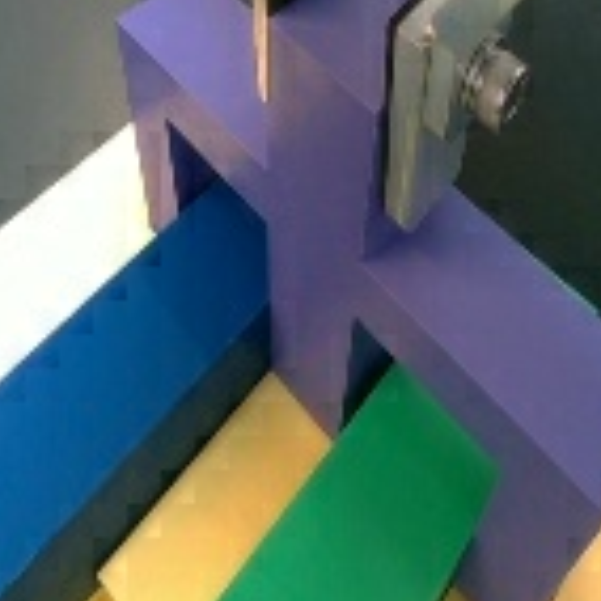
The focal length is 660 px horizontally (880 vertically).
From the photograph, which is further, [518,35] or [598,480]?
[518,35]

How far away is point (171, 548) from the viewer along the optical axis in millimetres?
185

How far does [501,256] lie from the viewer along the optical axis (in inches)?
5.85

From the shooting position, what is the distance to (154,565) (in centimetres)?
18.2

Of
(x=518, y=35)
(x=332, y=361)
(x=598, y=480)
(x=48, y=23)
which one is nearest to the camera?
(x=598, y=480)

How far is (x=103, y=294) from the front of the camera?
0.619 ft

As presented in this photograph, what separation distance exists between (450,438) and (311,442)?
0.045 metres

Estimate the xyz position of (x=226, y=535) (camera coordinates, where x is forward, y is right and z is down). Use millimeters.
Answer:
(187, -21, 49)

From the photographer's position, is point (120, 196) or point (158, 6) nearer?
point (158, 6)

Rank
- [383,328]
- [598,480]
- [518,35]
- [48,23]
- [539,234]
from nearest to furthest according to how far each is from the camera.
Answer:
[598,480] → [383,328] → [518,35] → [539,234] → [48,23]

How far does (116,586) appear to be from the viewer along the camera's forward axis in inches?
7.07

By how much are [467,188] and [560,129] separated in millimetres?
52

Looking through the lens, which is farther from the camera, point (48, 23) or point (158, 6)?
point (48, 23)

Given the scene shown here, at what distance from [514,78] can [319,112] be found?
0.042m

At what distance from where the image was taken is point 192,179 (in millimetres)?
213

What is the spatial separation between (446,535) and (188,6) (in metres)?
0.128

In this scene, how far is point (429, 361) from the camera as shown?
144mm

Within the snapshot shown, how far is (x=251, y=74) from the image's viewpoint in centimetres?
17.4

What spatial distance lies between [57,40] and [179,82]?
0.222 metres

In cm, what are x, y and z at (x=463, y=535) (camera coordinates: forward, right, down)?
(16.3, 4.0, 4.3)

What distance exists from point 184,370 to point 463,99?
0.099 m

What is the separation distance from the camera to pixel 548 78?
0.276 meters

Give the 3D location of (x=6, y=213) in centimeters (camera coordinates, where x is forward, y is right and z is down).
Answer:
(30.4, -13.4, -3.0)
